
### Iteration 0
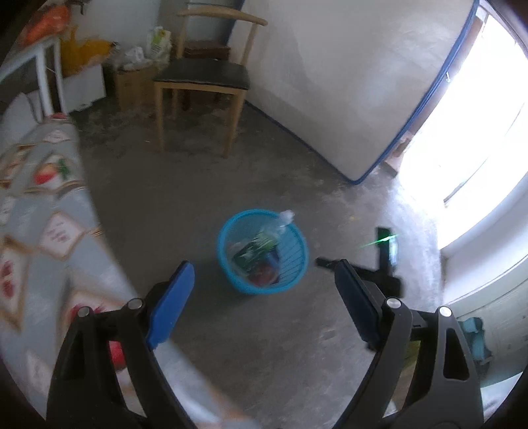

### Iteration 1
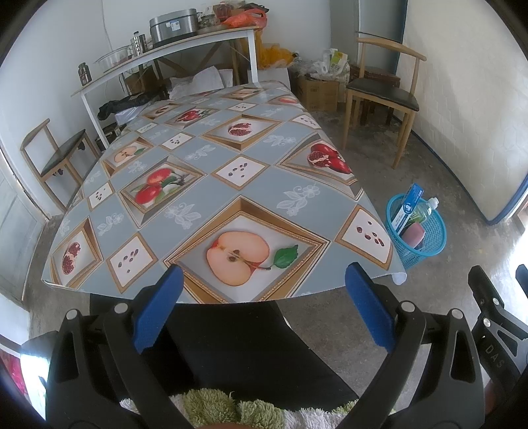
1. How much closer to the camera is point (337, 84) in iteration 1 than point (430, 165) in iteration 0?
12.1 inches.
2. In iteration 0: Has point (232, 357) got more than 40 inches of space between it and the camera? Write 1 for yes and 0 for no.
0
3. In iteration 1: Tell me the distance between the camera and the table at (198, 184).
11.7 inches.
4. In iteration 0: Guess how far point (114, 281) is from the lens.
7.6 inches.
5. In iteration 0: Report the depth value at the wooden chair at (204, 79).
26.1 inches.
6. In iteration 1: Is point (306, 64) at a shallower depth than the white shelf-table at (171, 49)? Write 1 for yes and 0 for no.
0
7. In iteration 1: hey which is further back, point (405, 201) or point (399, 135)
Point (399, 135).
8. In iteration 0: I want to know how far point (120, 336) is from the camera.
2.0 inches.
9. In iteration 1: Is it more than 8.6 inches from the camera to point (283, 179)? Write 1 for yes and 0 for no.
1
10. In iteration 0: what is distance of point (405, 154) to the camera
73.3 inches.
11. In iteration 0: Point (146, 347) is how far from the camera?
1.9 inches.
